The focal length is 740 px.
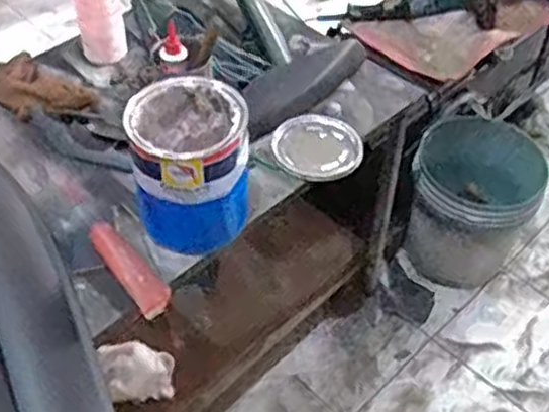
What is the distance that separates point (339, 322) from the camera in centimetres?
184.1

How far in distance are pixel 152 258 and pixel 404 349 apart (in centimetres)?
90.8

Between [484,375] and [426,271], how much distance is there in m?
0.318

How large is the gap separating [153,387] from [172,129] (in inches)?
23.15

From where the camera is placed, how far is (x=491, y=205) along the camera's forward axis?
200.9 centimetres

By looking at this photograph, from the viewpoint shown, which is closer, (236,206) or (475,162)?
(236,206)

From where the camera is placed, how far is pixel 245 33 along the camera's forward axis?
1.571 meters

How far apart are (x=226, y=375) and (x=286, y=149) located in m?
0.527

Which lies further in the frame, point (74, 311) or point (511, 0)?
point (511, 0)

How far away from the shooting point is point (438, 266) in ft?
6.606

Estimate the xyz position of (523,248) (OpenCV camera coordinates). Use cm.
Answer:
(75.1, 12.9, 221.2)

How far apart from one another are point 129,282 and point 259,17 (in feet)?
2.430

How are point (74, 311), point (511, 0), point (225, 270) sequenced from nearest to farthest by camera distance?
point (74, 311)
point (225, 270)
point (511, 0)

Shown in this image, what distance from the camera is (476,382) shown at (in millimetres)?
1824

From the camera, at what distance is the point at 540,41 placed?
2514 millimetres

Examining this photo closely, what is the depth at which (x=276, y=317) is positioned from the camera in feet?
5.620

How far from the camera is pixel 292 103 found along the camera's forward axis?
140.9cm

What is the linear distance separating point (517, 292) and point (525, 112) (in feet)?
2.846

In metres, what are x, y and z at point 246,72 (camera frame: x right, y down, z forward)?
(-0.053, -0.258, 1.427)

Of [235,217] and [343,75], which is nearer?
[235,217]

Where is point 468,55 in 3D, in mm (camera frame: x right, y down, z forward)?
(526, -409, 1988)

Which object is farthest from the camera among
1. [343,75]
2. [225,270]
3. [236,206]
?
[225,270]

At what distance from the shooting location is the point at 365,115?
56.48 inches
